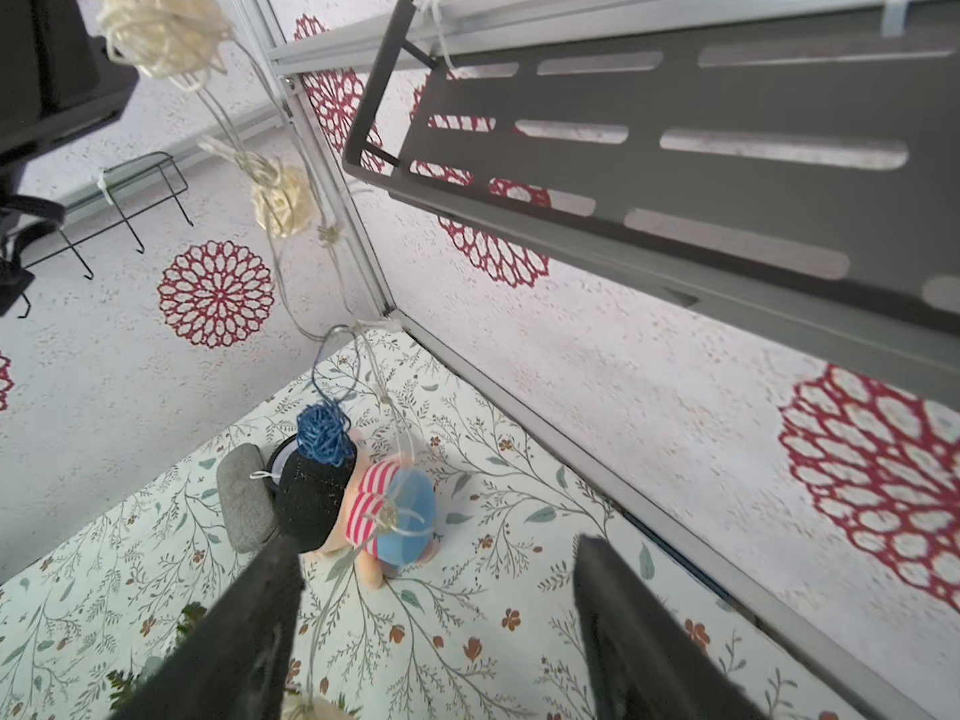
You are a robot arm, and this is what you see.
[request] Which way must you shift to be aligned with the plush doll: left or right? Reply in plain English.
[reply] That's left.
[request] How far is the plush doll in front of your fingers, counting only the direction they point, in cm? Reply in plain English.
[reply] About 27.0 cm.
